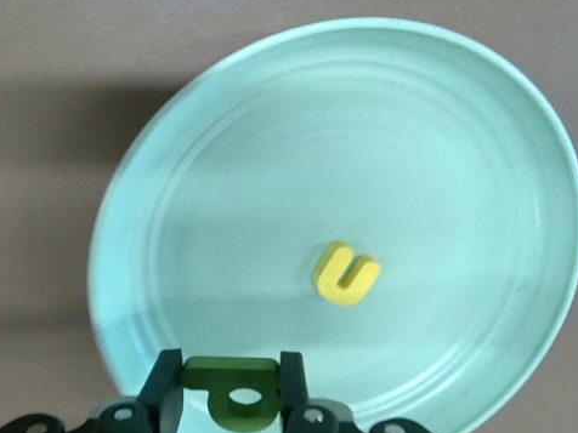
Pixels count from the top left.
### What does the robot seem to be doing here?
It seems to be moving small shaped pieces onto or off a plate with its gripper.

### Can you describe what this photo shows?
A large, round, pale turquoise plate sits on a plain grey-brown surface, with a small yellow U-shaped piece on it. At the bottom edge, a black gripper is around a green piece with a round hole in it.

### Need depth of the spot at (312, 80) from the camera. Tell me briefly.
The z-distance from the camera to the spot at (312, 80) is 17.6 centimeters.

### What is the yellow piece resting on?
The yellow piece is resting on the pale turquoise plate.

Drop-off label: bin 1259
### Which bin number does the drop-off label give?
Bin 1259

